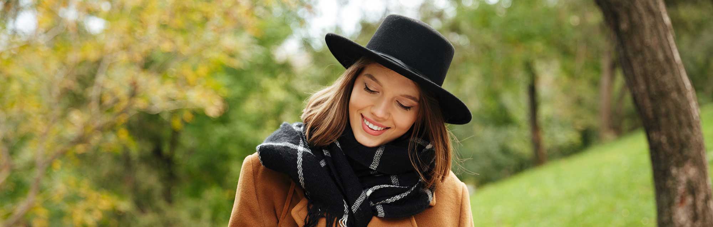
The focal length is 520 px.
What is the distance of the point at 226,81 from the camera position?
1217 cm

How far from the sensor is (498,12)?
45.1 ft

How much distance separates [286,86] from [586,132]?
1473 cm

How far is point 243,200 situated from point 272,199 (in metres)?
0.12

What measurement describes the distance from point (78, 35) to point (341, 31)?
5252 mm

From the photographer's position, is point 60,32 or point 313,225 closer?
point 313,225

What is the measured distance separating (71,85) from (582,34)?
12.5 metres

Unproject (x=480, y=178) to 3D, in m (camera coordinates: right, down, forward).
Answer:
(4.78, 2.51, 20.06)

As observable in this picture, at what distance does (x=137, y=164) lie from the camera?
1138 centimetres

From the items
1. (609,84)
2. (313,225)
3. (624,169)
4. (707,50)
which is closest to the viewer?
(313,225)

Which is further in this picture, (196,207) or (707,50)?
(707,50)

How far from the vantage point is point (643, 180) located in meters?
8.76

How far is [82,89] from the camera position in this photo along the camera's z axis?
8352mm

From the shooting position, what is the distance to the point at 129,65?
6.03m

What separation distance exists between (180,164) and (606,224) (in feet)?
36.9

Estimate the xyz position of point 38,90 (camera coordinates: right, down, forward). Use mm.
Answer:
(-3511, -250, 5723)

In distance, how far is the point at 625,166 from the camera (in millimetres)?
10594

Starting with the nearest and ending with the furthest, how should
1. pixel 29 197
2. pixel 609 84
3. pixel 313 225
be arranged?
pixel 313 225 → pixel 29 197 → pixel 609 84

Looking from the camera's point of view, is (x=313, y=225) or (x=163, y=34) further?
(x=163, y=34)

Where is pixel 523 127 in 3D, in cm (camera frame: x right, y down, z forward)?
(749, 61, 2319)

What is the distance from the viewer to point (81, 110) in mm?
6824

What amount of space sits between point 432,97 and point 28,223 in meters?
9.37

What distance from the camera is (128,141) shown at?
6.94 metres
